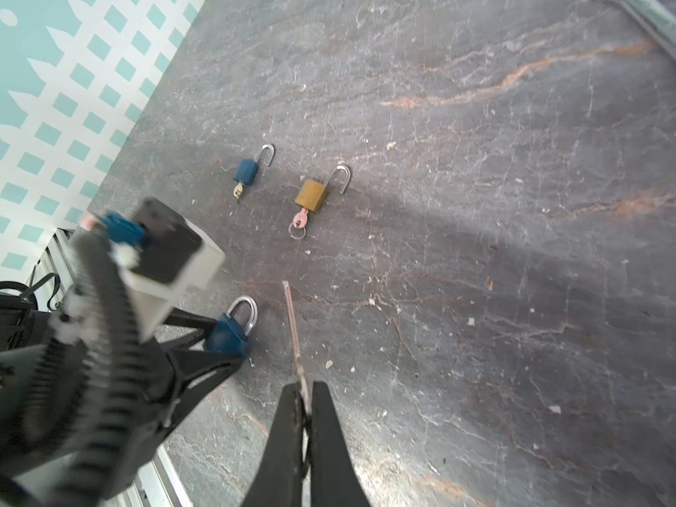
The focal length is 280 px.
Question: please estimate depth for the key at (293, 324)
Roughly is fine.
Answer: about 9 inches

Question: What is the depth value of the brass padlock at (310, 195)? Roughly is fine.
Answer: about 10 inches

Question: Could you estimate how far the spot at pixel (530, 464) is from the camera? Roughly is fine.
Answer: about 6 inches

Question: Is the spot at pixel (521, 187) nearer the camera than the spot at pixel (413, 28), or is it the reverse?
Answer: the spot at pixel (521, 187)

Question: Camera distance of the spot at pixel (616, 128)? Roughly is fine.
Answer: about 7 inches

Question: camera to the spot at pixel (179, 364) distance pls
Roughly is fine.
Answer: about 7 inches

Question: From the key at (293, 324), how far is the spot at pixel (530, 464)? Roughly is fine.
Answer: about 6 inches

